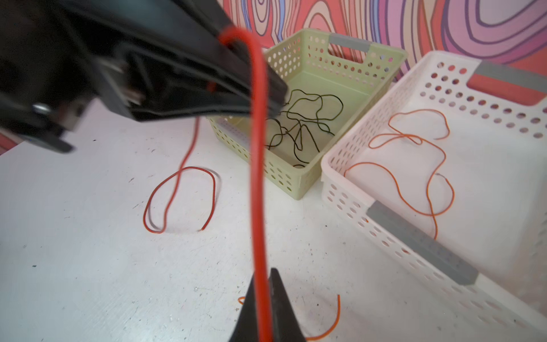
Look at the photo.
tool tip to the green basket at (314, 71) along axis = 42.3 centimetres
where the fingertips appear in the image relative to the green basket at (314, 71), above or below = below
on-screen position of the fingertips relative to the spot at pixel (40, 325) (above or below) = above
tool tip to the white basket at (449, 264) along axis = 3.7 centimetres
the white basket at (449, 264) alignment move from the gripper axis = right by 14.3 centimetres, down by 3.8 centimetres
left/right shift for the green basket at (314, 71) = right by 12.4 centimetres
